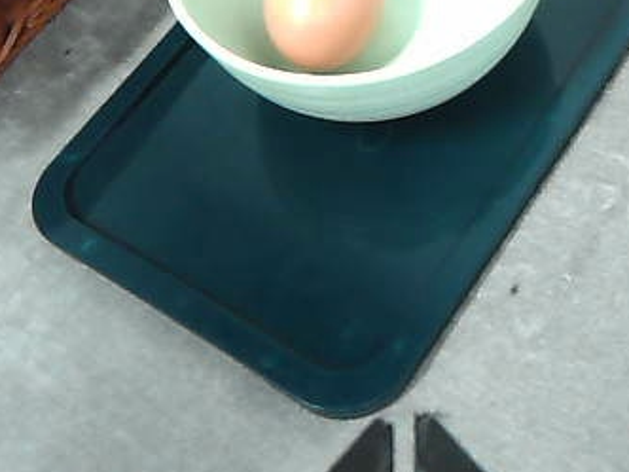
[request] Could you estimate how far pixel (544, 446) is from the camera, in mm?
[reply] Pixel (544, 446) sits 253 mm from the camera.
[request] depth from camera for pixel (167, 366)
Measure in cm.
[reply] The camera is separated from pixel (167, 366) by 29.4 cm.
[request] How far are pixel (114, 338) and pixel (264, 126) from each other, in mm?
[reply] The distance from pixel (114, 338) to pixel (264, 126) is 94 mm.
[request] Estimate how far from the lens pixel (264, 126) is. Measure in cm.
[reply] Measured from the camera, pixel (264, 126) is 32.6 cm away.
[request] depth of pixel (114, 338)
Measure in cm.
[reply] From where the picture was taken, pixel (114, 338) is about 30.3 cm away.
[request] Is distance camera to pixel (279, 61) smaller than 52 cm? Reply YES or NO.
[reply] YES
